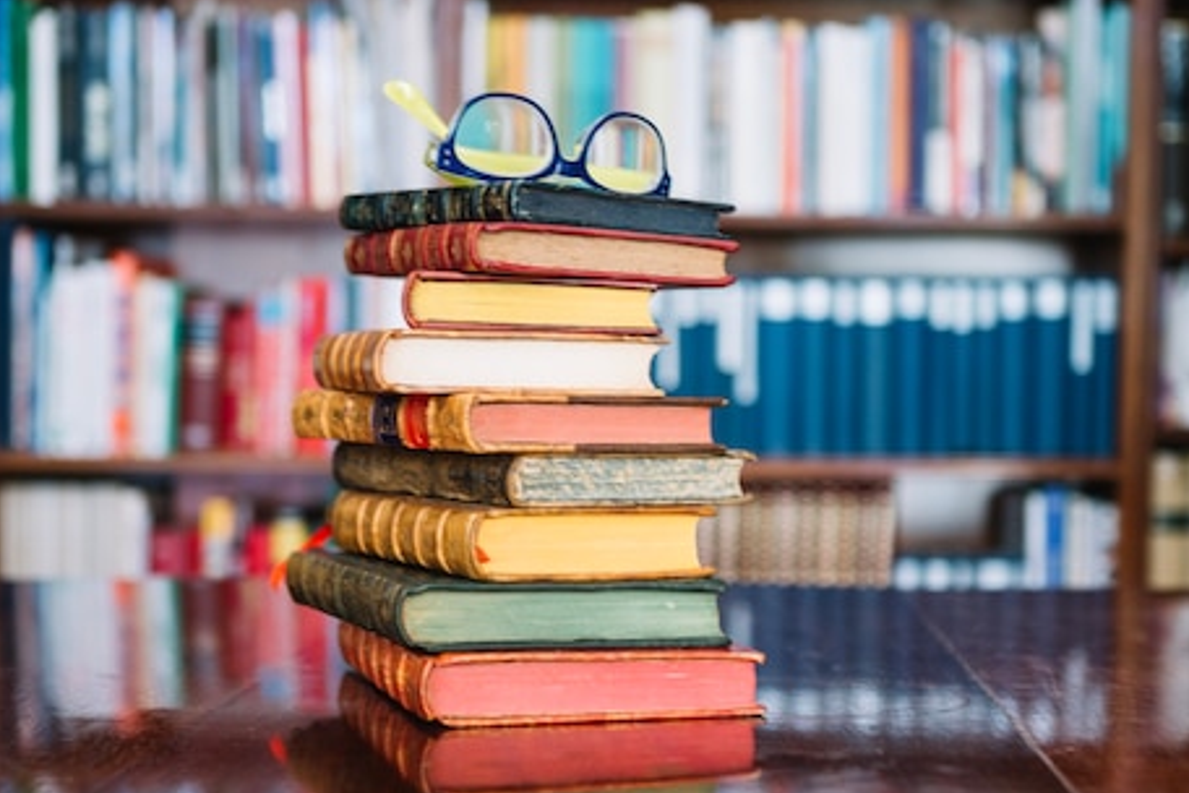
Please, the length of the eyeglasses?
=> 0.4 feet
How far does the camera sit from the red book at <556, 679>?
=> 4.3 feet
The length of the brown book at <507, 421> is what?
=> 0.6 feet
